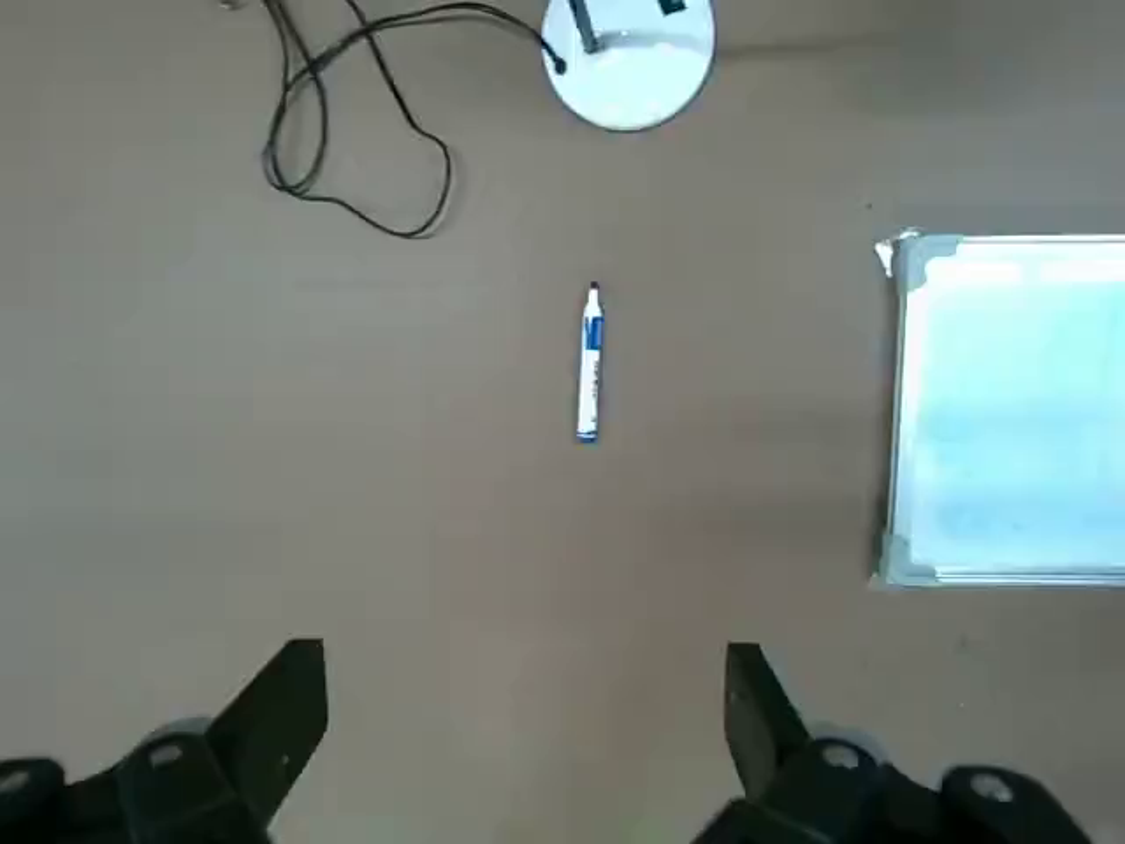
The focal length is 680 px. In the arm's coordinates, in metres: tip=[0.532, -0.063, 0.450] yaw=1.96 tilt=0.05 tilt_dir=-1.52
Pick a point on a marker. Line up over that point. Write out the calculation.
Marker: at (589, 363)
Going straight down, the gripper lands at: (587, 433)
Gap right in the picture ~ 0.002 m
Gap up in the picture ~ 0.061 m
Picture right, in the arm's axes = (cos(yaw), sin(yaw)) = (cos(1.96), sin(1.96)) = (-0.379, 0.925)
Picture up, in the arm's axes = (-sin(yaw), cos(yaw)) = (-0.925, -0.379)
Move = gap right * picture right + gap up * picture up = 0.002 * (-0.379, 0.925) + 0.061 * (-0.925, -0.379) = (-0.057, -0.021) m
New position = tip + move = (0.532, -0.063) + (-0.057, -0.021) = (0.475, -0.084) m
Length of the move = sqrt((-0.057)**2 + (-0.021)**2) = 0.061 m
Already lined up (within 0.02 m)? 0.061 >= 0.02, so no
